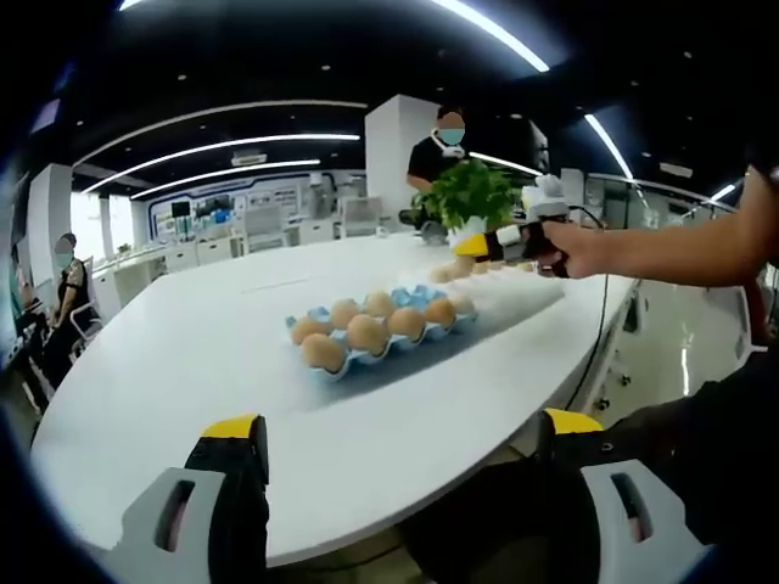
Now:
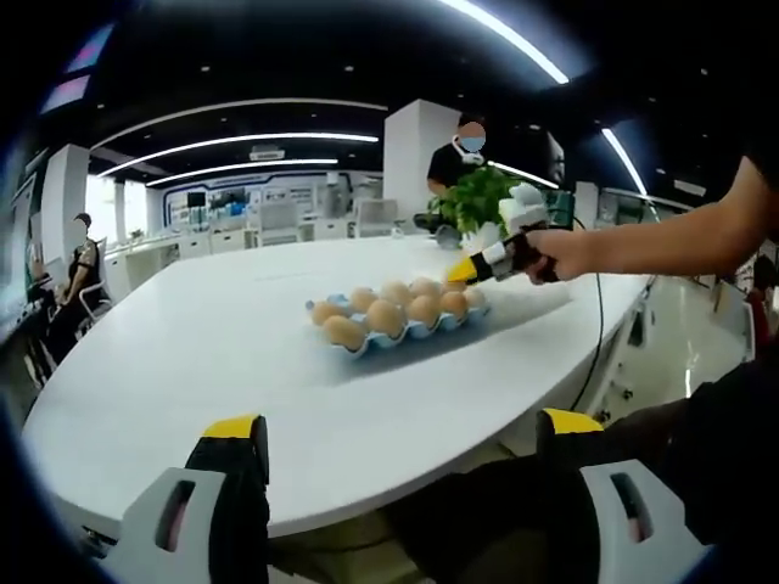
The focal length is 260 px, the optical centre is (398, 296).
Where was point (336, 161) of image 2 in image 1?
[319, 161]
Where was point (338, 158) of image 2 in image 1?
[321, 158]
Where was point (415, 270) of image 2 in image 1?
[402, 271]
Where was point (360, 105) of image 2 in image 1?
[340, 104]
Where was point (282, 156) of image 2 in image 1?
[265, 159]
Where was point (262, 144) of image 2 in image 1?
[243, 149]
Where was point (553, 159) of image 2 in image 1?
[536, 148]
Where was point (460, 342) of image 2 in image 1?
[450, 351]
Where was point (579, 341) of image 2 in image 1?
[576, 338]
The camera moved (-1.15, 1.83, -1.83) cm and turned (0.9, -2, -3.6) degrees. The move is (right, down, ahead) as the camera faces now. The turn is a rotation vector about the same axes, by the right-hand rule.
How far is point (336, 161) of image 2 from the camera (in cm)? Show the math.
Same point in image 1: (319, 161)
Lens distortion: too large to triangulate
Estimated depth ~ 636.5 cm
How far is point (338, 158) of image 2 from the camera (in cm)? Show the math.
Same point in image 1: (321, 158)
Lens distortion: too large to triangulate
Estimated depth ~ 622.6 cm
